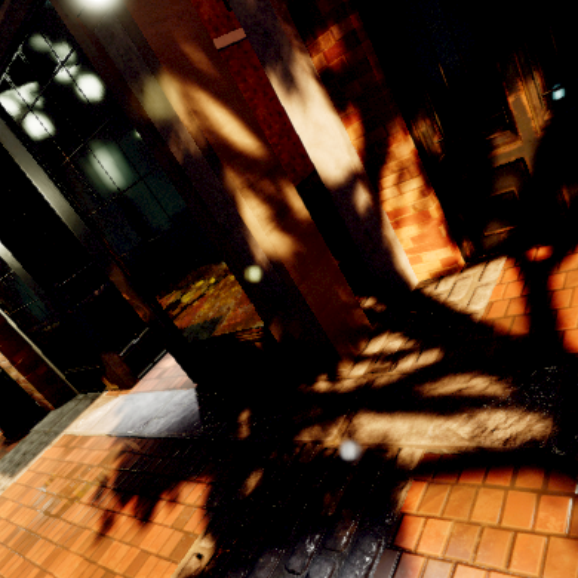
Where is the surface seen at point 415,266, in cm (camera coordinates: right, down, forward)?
(109, -17, 412)

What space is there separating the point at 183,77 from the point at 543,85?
2245 millimetres

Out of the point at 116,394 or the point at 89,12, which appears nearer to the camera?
the point at 89,12

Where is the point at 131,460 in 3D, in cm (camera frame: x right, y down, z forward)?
(-145, 159, 422)

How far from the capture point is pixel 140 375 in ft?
19.9

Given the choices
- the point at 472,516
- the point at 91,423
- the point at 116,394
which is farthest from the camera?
the point at 116,394

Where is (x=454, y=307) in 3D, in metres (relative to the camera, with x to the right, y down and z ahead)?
(1.22, 0.15, 3.50)

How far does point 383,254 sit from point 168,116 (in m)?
1.94

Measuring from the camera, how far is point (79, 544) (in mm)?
3440

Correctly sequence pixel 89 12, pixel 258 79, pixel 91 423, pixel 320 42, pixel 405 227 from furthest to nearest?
pixel 258 79 → pixel 91 423 → pixel 405 227 → pixel 320 42 → pixel 89 12

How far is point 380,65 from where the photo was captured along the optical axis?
3.53m

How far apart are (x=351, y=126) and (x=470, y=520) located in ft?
9.38

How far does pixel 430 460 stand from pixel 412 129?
2417mm

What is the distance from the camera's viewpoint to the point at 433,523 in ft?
6.63

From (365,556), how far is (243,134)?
2601 millimetres

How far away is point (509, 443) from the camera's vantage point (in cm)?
217

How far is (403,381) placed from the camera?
3.04 metres

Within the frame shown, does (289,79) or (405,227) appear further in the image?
(405,227)

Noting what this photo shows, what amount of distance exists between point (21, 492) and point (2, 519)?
37 centimetres

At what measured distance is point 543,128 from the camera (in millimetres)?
3251

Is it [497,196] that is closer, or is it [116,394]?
[497,196]

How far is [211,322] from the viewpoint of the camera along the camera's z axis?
4.27 meters

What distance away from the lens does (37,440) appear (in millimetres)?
6151
